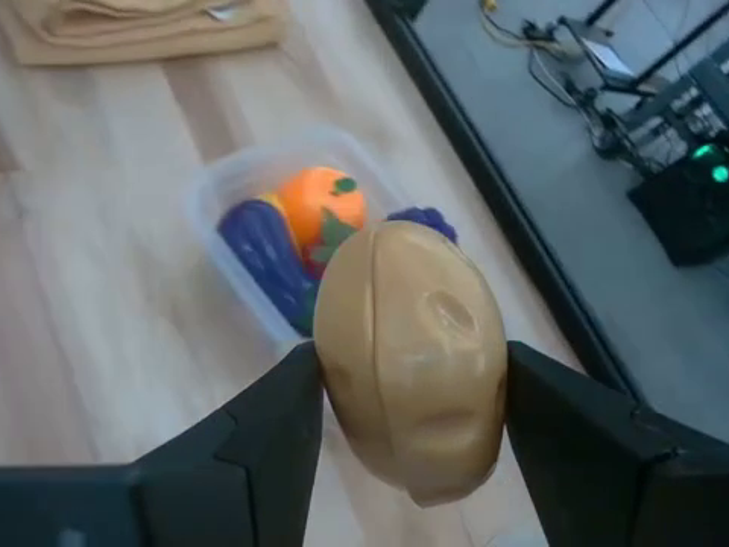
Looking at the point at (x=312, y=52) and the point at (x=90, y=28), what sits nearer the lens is the point at (x=90, y=28).
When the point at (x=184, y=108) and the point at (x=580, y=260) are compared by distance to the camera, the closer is the point at (x=184, y=108).
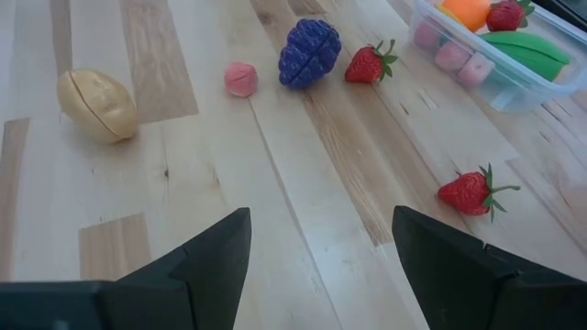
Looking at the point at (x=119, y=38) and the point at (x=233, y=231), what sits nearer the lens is the point at (x=233, y=231).
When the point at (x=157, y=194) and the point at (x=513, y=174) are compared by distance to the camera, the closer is the point at (x=157, y=194).
